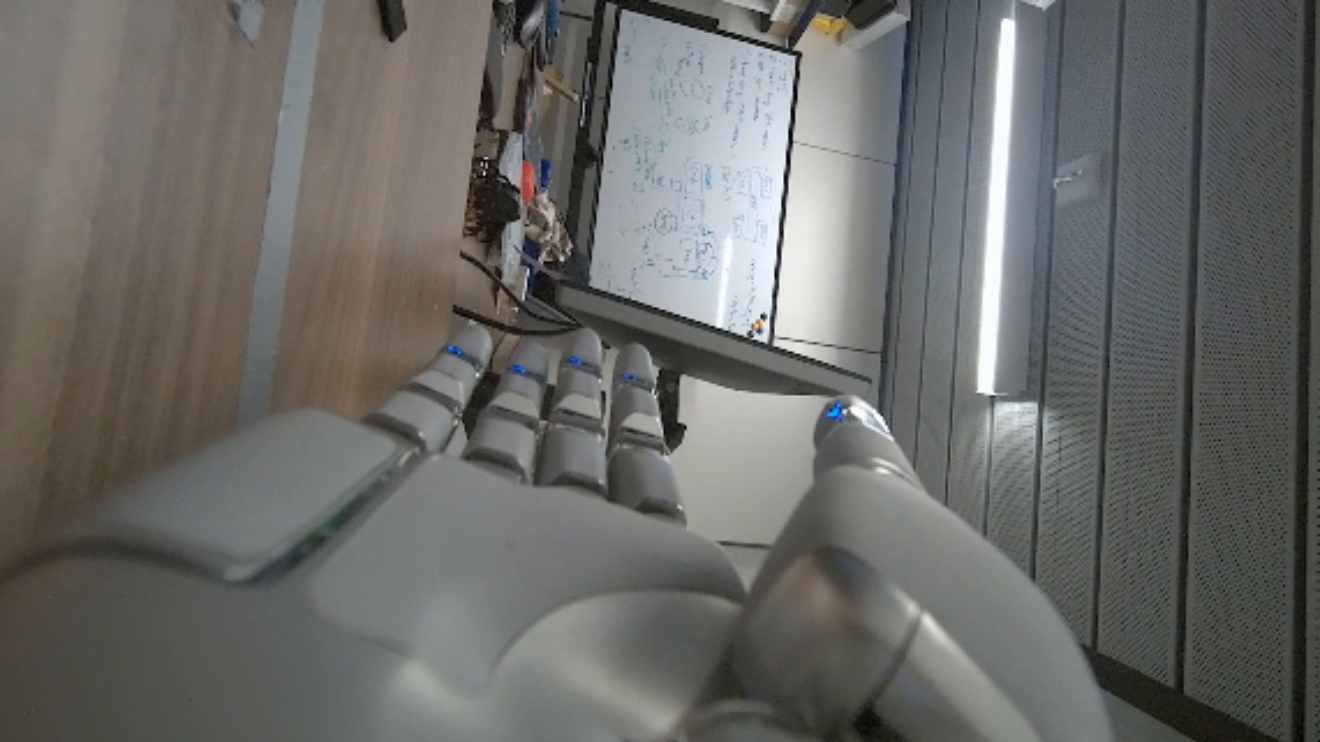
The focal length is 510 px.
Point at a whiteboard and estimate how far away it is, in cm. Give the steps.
Location: (690, 167)
Opposite edges: (603, 167), (784, 187)
Apparent size = sqrt((784 - 603)^2 + (187 - 167)^2) = 182 px
Real size ≈ 74.5 cm
Depth = focal length * real size / apparent size = 510 * 74.5 / 182 = 208.8 cm
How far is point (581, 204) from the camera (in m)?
1.976
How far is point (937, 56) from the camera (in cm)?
228.5
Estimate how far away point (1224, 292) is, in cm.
117.9
